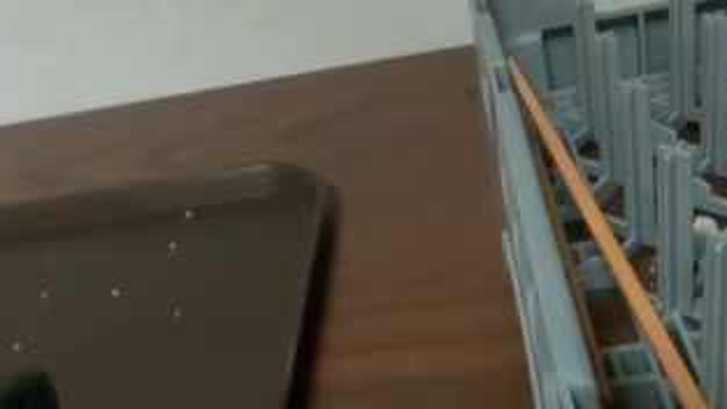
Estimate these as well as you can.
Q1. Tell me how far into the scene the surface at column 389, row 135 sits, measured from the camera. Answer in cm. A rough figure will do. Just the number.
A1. 51

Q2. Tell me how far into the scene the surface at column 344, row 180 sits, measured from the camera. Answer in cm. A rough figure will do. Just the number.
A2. 47

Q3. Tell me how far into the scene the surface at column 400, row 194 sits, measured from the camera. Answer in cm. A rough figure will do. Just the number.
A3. 45

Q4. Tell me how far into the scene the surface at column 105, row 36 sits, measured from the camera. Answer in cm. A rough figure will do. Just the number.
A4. 63

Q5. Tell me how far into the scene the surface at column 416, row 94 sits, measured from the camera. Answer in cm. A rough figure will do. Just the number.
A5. 55

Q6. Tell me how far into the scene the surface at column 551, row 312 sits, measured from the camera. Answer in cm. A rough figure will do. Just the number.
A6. 20

